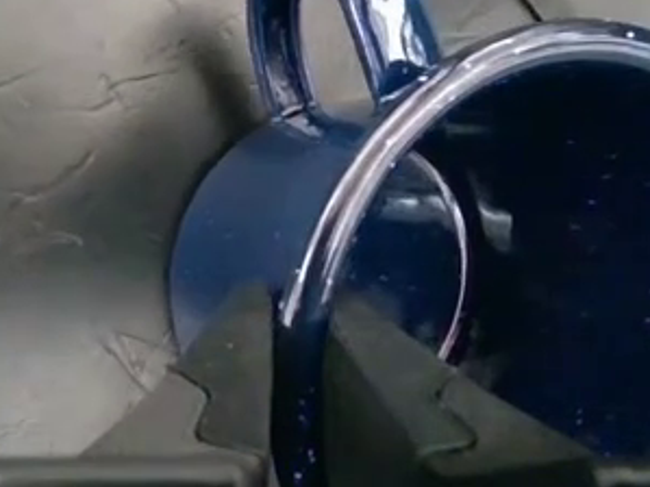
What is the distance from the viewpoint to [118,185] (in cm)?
16.8

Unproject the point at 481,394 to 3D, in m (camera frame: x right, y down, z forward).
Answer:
(0.015, 0.015, 0.073)

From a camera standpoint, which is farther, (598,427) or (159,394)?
(598,427)

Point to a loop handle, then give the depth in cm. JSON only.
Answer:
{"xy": [394, 7], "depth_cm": 11.6}

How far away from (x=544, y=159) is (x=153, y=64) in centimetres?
9.2

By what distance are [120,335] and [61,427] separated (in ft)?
0.09

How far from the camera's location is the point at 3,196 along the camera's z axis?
0.509 ft

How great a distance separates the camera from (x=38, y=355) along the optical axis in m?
0.16

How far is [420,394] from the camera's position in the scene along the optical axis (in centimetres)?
7.2

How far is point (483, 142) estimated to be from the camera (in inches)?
6.10

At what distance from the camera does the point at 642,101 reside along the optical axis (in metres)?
0.13

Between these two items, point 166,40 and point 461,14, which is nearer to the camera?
point 166,40

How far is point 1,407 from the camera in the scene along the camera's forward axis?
16.2cm

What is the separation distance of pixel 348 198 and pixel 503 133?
2.73 inches

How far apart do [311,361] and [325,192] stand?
0.89 inches

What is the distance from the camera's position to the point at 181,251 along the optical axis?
0.539 ft

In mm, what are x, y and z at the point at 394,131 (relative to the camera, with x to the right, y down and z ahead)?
(9, -15, 95)

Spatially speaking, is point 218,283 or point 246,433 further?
point 218,283
